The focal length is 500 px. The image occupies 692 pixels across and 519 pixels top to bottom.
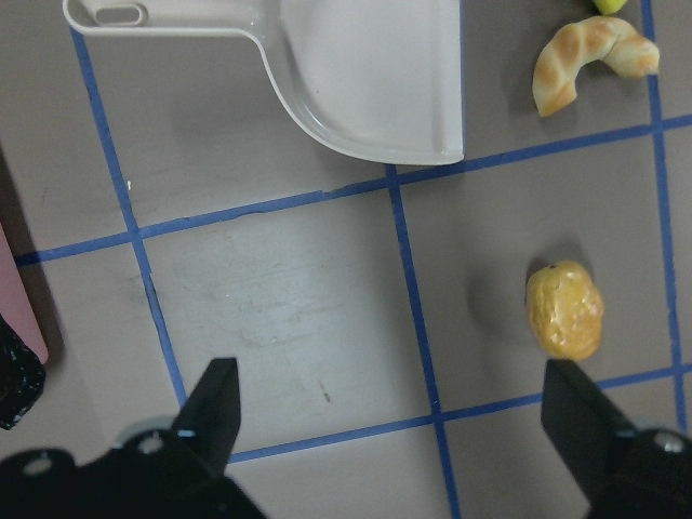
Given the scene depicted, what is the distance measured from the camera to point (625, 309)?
47.3cm

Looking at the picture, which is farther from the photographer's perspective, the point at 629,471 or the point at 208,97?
the point at 208,97

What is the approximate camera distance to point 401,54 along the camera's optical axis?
414 mm

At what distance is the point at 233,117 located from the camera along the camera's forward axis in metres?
0.453

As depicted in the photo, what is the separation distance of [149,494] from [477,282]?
0.412 metres

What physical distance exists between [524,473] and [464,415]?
84 millimetres

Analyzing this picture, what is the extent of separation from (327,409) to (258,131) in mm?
267

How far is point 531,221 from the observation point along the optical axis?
0.465 meters

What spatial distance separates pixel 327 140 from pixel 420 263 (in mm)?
144

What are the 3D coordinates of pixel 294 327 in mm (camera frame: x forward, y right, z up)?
(469, -53, -65)

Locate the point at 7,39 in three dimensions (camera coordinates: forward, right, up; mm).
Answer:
(438, -303, 193)

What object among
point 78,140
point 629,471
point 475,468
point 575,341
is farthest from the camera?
point 475,468

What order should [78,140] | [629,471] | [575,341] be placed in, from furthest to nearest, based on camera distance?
[78,140] → [575,341] → [629,471]

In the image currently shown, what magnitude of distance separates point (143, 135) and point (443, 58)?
0.895 ft

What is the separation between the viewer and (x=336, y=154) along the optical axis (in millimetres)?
454

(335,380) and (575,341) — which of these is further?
(335,380)

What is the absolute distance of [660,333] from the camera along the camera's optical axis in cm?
47.6

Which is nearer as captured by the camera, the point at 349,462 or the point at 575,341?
the point at 575,341

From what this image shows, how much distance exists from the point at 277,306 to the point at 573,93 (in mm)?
309

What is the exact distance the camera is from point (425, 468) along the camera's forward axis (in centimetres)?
48.1

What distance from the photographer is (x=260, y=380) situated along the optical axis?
1.554 ft

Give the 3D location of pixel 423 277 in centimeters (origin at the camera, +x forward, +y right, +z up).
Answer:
(46.7, 6.8, -1.8)

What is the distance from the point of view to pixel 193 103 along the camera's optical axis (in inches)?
17.82
